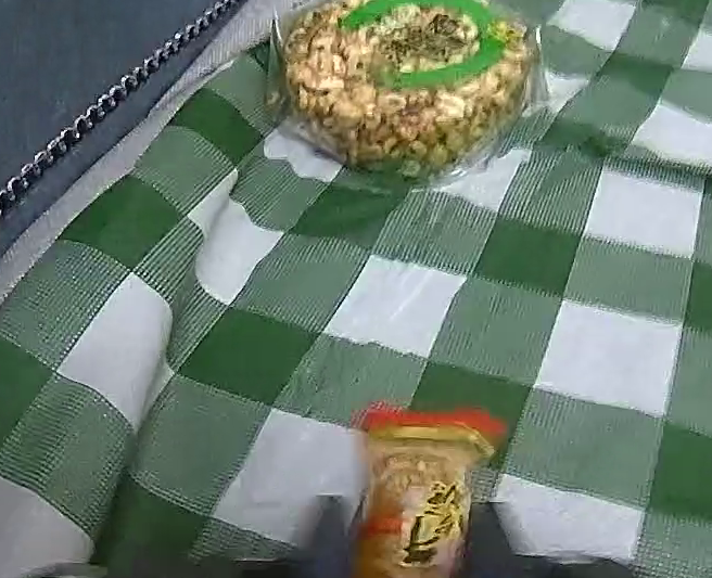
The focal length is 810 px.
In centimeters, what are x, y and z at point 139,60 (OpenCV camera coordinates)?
(-7.1, -7.5, 25.3)

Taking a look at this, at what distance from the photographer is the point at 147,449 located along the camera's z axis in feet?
0.617

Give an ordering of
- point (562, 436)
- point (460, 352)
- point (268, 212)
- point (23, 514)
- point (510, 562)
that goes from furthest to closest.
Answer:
1. point (268, 212)
2. point (460, 352)
3. point (562, 436)
4. point (23, 514)
5. point (510, 562)

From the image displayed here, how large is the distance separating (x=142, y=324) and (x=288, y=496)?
0.172 ft

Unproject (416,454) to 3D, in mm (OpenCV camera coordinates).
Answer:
(10, 29, 140)

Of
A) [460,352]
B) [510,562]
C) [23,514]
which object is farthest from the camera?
[460,352]

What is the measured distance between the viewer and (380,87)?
249 mm

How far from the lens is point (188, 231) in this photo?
0.690ft

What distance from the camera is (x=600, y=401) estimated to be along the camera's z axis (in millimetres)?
191

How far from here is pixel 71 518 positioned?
0.518ft

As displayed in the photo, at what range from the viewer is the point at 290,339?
0.693 ft

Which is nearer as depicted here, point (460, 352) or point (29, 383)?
point (29, 383)

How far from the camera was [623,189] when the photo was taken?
0.244 meters

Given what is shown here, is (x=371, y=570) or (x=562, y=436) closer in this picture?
(x=371, y=570)

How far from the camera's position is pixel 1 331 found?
0.180m

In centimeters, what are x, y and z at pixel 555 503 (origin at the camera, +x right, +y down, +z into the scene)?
(4.4, 4.8, 17.2)

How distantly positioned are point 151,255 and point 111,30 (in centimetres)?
8.5

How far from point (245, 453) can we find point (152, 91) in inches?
5.35

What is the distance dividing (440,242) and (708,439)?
94mm

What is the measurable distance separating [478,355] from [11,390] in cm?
11.4

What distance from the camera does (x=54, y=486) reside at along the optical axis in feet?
0.526

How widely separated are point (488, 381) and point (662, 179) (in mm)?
99
